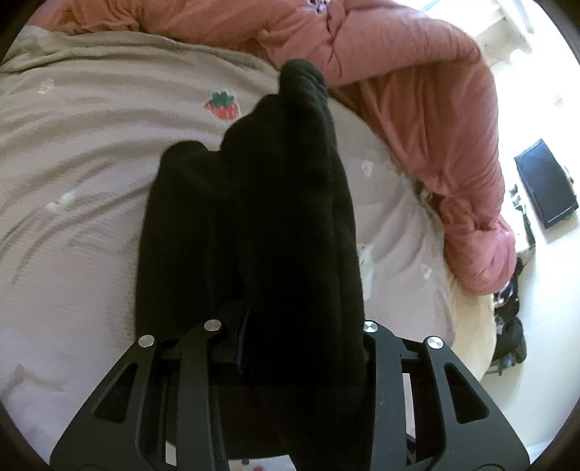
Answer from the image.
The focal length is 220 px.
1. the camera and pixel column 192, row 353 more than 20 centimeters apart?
No.
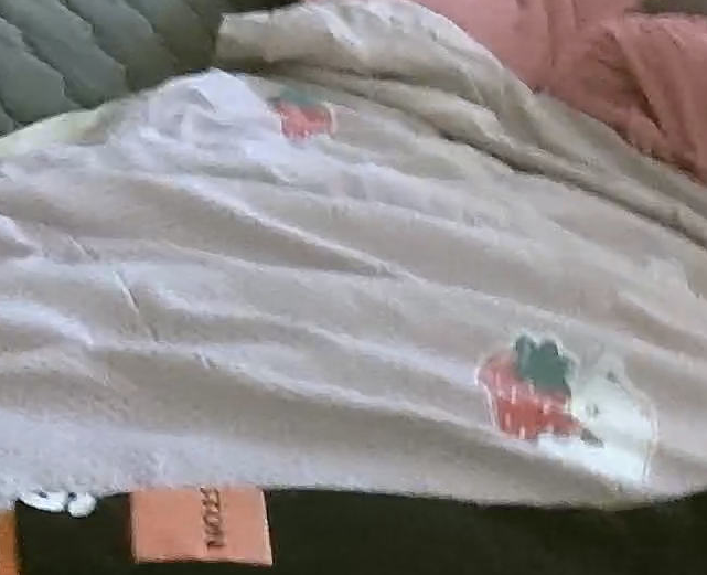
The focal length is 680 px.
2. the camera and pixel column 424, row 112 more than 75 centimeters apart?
No.
